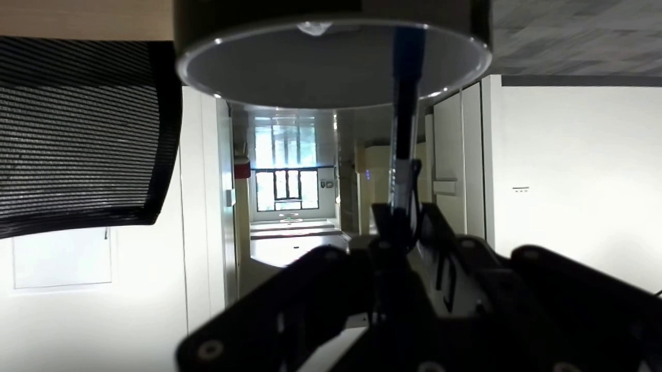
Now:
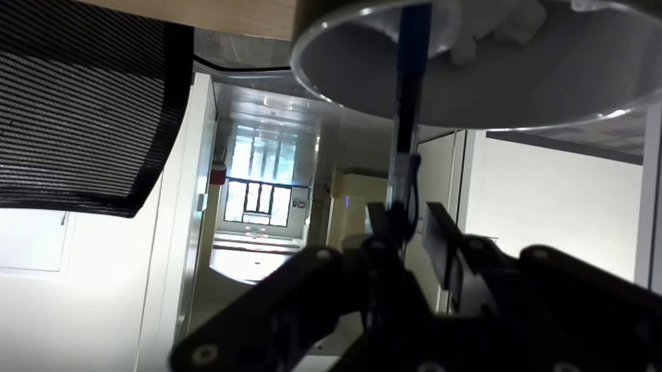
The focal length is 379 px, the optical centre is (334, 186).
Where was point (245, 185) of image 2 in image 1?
[272, 174]
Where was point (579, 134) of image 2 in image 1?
[601, 65]
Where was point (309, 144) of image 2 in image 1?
[327, 124]
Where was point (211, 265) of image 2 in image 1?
[252, 256]
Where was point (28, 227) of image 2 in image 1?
[76, 246]
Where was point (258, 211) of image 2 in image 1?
[289, 197]
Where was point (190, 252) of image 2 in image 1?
[227, 247]
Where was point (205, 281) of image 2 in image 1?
[248, 271]
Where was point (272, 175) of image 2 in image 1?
[297, 160]
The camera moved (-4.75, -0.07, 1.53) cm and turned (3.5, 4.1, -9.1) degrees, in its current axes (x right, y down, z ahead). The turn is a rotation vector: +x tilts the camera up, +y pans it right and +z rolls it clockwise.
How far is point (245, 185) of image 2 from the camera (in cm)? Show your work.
Same point in image 1: (272, 174)
Lens distortion: small
Corrected for the turn = (272, 174) rotated by (-3.5, -4.1, 9.1) degrees = (245, 185)
Parallax in x = 245 - 245 = 0 px, too small to triangulate
Depth by eye ≈ 474.2 cm
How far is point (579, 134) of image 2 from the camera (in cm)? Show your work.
Same point in image 1: (601, 65)
Lens distortion: small
Corrected for the turn = (601, 65) rotated by (-3.5, -4.1, 9.1) degrees = (572, 134)
Parallax in x = 572 - 579 = -7 px, too small to triangulate
Depth by eye ≈ 323.4 cm
